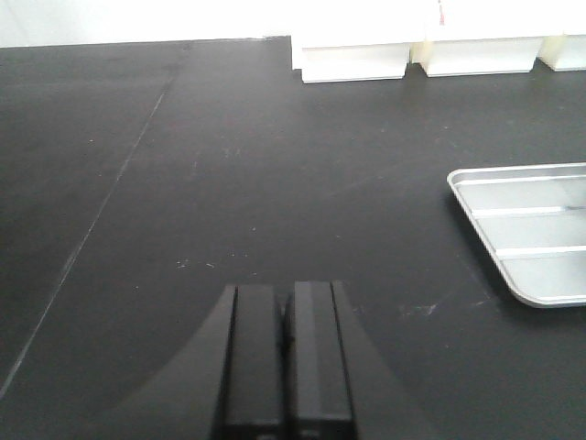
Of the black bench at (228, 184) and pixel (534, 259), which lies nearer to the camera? pixel (534, 259)
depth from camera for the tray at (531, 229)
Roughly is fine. about 33 centimeters
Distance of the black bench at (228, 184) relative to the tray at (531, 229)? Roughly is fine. about 24 centimeters
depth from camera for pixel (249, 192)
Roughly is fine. about 39 centimeters
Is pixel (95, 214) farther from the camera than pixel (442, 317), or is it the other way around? pixel (95, 214)
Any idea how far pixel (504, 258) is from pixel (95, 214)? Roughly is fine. about 31 centimeters
